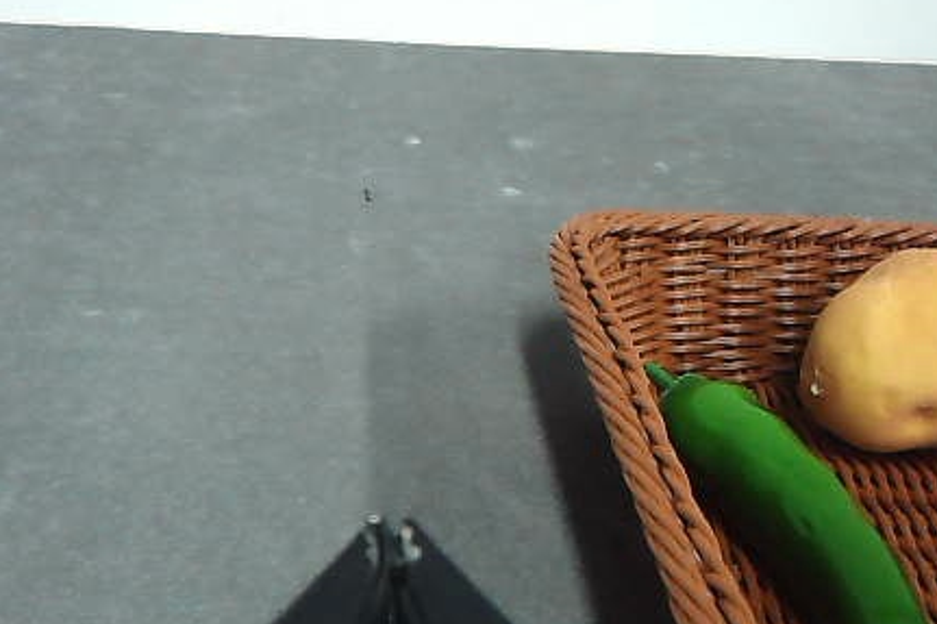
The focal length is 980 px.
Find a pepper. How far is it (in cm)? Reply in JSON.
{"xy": [803, 538], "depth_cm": 25.6}
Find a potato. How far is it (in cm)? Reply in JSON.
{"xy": [933, 348], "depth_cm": 29.4}
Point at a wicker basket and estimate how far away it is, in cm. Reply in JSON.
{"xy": [653, 451], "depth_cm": 25.1}
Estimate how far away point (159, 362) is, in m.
0.369
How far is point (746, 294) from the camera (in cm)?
36.2
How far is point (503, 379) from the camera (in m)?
0.374
